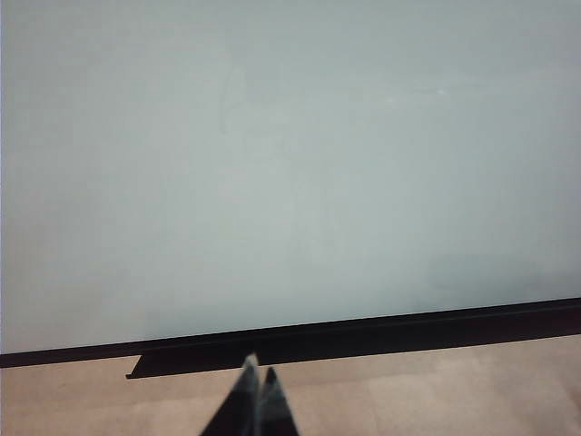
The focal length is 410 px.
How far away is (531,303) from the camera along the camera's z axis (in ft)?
1.811

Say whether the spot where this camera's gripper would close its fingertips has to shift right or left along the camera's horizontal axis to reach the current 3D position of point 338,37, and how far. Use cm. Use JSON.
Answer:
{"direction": "right", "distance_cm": 4.8}

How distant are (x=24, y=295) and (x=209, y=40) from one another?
41.1cm

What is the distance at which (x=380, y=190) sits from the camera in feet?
1.569

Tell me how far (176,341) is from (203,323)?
47 mm

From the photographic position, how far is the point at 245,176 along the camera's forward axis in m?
0.468

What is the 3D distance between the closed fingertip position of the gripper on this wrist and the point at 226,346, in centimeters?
48.5

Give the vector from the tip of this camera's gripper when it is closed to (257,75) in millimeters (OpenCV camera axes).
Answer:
(-32, -183, 324)

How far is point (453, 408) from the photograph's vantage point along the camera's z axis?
438mm

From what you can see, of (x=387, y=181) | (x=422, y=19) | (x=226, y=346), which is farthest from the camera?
(x=226, y=346)

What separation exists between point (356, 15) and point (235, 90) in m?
0.138

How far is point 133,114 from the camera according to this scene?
1.431 feet

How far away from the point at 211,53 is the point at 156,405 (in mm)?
405

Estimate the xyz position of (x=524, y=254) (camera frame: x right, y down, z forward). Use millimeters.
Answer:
(285, 45, 523)

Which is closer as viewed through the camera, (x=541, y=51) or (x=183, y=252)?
(x=541, y=51)

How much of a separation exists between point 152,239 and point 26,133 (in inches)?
6.81

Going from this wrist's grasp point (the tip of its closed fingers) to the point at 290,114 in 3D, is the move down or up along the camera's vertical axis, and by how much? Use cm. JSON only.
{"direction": "up", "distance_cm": 14.8}

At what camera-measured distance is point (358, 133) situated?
0.446 meters

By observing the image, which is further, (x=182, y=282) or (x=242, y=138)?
(x=182, y=282)

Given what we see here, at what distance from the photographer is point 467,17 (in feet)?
1.306

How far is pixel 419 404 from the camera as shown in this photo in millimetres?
446

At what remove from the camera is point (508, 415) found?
1.393 feet

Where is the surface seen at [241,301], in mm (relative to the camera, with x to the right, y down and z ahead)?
(-77, 110, 552)

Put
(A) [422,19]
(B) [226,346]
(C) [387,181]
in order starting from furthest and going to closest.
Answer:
(B) [226,346] → (C) [387,181] → (A) [422,19]

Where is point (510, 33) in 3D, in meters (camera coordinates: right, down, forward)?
(0.208, -0.182, 0.405)

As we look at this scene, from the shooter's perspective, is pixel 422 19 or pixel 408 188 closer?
pixel 422 19

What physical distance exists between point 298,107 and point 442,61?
0.496 feet
